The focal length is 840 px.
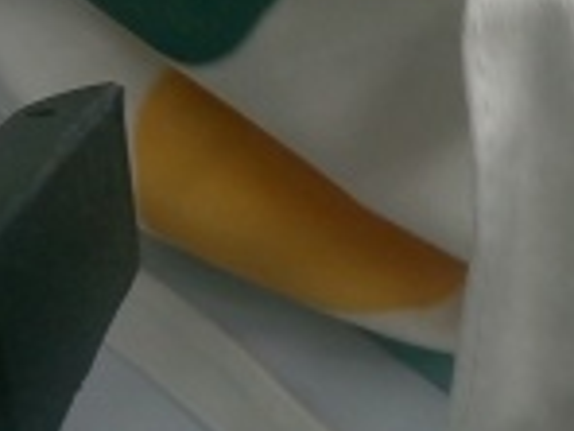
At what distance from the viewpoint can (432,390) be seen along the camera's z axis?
23.7 centimetres

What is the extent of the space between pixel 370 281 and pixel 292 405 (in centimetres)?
5.3

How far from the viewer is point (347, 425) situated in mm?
228

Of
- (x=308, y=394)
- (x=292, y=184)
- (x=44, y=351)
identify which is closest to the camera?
(x=44, y=351)

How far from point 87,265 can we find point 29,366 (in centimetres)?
1.7

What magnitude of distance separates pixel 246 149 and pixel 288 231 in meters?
0.021

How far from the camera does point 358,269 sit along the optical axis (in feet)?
0.636

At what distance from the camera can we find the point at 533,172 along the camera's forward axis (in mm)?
91

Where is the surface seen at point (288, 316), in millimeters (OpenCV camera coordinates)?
(1, 29, 246)

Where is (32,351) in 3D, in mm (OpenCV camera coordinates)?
(-23, 13, 82)

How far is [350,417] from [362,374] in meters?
0.013

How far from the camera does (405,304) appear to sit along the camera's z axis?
193 mm

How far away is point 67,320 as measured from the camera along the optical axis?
9.1 cm

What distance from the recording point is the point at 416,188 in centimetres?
16.4

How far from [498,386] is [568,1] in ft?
0.145

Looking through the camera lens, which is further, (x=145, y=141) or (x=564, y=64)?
(x=145, y=141)

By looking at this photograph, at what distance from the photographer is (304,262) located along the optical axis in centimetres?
19.6

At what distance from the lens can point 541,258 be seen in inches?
3.67

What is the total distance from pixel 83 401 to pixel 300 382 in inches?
2.23

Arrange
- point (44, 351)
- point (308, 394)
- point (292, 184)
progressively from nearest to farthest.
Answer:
1. point (44, 351)
2. point (292, 184)
3. point (308, 394)

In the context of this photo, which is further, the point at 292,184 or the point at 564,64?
the point at 292,184

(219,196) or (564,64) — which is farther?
(219,196)

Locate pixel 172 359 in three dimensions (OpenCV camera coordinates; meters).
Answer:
(-0.030, 0.038, 0.234)
